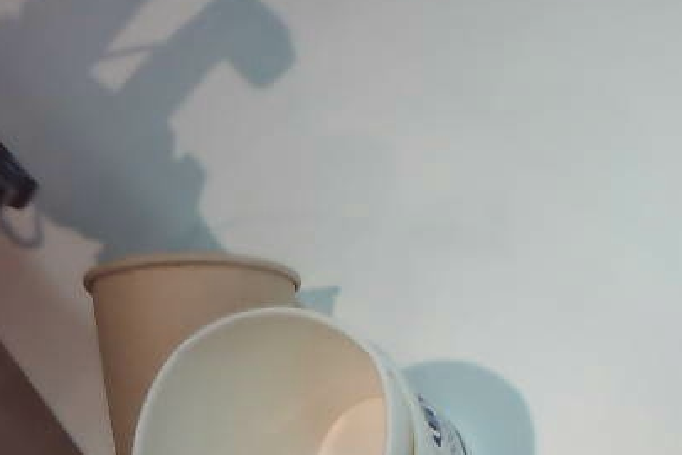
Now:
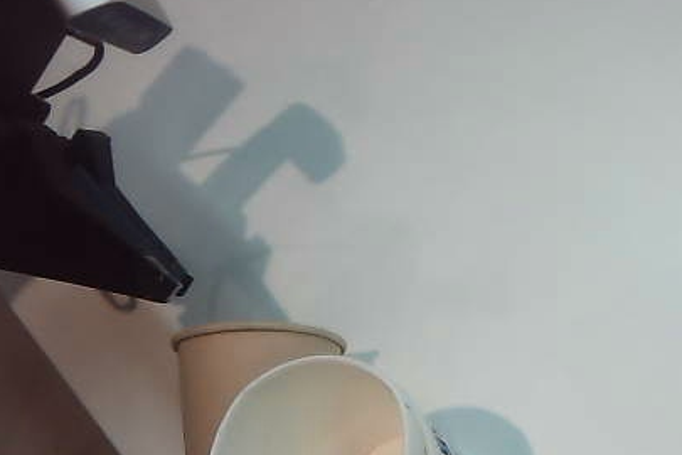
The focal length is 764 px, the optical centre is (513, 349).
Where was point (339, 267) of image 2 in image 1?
[291, 190]
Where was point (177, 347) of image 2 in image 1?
[92, 287]
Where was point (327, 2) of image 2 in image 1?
out of view
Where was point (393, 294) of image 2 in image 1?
[357, 223]
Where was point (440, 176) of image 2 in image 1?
[411, 80]
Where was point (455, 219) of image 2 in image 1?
[430, 134]
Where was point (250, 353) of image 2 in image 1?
[184, 298]
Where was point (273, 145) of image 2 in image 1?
[205, 41]
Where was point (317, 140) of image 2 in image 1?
[259, 35]
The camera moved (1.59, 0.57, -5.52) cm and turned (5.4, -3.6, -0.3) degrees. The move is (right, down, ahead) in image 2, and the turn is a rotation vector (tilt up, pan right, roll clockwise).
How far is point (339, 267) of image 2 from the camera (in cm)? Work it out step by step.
Same point in image 1: (291, 190)
Lens distortion: small
Corrected for the turn = (291, 190) rotated by (-5.4, 3.6, 0.3) degrees = (346, 265)
Disparity in x = 346 − 339 = 7 px, too small to triangulate
Depth by eye ≈ 41.1 cm
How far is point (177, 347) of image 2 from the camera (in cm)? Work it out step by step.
Same point in image 1: (92, 287)
Lens distortion: small
Corrected for the turn = (92, 287) rotated by (-5.4, 3.6, 0.3) degrees = (154, 358)
Disparity in x = 154 − 177 = -23 px
Pixels from centre = 154 − 513 = -359 px
Depth = (focal length × move right − pixels from centre × move ahead) ÷ disparity = (764 × 1.59 − (-359) × (-5.52)) ÷ (-23) = (1214.76 − 1981.68) ÷ (-23) = -766.92 ÷ (-23) = 33.3 cm
